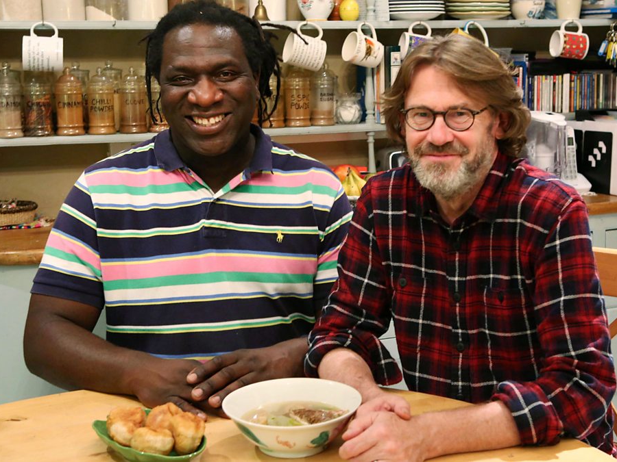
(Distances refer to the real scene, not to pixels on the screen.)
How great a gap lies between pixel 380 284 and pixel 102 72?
1585 mm

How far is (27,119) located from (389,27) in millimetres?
1235

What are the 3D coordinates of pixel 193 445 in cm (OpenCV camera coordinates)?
(-15, 28, 115)

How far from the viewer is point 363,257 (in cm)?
156

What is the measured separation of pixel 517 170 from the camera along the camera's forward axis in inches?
57.6

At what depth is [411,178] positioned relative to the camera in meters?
1.56

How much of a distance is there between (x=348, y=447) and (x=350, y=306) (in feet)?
1.40

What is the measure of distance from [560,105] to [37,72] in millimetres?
1886

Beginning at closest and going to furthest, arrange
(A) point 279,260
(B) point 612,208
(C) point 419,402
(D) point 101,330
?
(C) point 419,402, (A) point 279,260, (D) point 101,330, (B) point 612,208

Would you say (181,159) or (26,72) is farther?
(26,72)

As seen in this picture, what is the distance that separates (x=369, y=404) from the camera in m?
1.24

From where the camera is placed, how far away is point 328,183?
1782 mm

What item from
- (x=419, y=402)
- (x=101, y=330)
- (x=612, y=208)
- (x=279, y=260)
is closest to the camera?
(x=419, y=402)

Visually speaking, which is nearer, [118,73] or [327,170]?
[327,170]

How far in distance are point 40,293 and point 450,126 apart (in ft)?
2.65

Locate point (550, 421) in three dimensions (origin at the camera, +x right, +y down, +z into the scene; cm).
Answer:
(34, 27, 121)

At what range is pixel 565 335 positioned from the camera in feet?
4.23

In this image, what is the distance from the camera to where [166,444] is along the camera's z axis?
1.14m

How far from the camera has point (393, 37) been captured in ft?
10.6

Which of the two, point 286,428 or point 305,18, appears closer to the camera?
point 286,428

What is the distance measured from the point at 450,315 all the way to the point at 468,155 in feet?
0.92

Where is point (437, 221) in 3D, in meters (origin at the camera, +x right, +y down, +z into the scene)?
(0.22, -0.02, 1.50)

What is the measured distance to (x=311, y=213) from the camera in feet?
5.72
